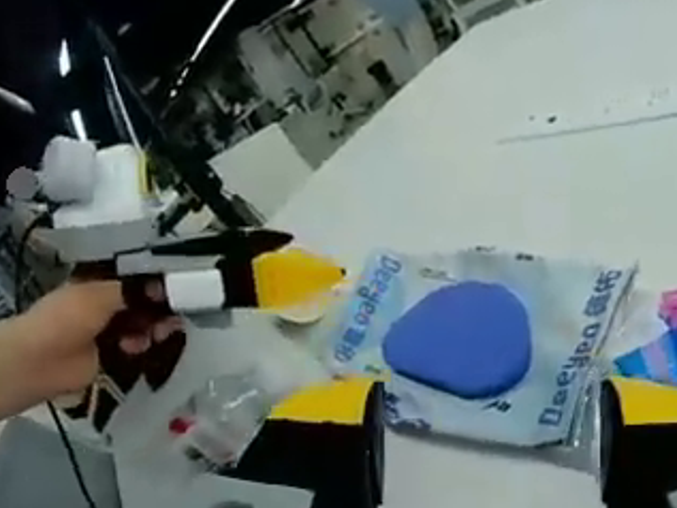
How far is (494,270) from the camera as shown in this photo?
27.1 cm

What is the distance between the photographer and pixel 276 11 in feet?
15.68

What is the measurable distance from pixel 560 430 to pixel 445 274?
0.518 feet

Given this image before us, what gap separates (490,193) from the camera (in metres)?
0.37

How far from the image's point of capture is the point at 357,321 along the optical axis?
0.33m

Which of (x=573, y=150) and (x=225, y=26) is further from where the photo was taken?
(x=225, y=26)

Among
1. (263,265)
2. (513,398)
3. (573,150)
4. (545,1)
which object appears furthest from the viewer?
(545,1)

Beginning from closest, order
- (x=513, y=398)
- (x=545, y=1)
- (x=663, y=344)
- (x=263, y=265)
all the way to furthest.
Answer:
(x=663, y=344)
(x=513, y=398)
(x=263, y=265)
(x=545, y=1)

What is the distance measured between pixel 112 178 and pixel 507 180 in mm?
313

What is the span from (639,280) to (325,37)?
523.6 cm

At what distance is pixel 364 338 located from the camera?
0.33m

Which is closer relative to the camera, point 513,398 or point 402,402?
point 513,398

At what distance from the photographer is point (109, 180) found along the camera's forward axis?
0.801 feet

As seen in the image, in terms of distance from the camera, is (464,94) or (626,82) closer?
(626,82)

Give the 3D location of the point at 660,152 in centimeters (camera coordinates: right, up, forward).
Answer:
(22.1, 6.7, 24.8)

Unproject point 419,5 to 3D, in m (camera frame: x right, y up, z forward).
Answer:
(0.571, 2.025, 3.238)

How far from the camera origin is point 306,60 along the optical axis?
195.26 inches

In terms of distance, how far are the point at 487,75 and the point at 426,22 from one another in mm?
3216

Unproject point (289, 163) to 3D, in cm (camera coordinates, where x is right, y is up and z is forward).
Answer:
(-25.4, 43.8, 221.3)

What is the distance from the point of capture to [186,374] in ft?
1.81

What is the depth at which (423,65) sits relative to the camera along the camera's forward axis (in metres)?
3.62

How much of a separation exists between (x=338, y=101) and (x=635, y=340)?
15.808 feet

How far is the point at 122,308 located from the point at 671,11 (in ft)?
2.08
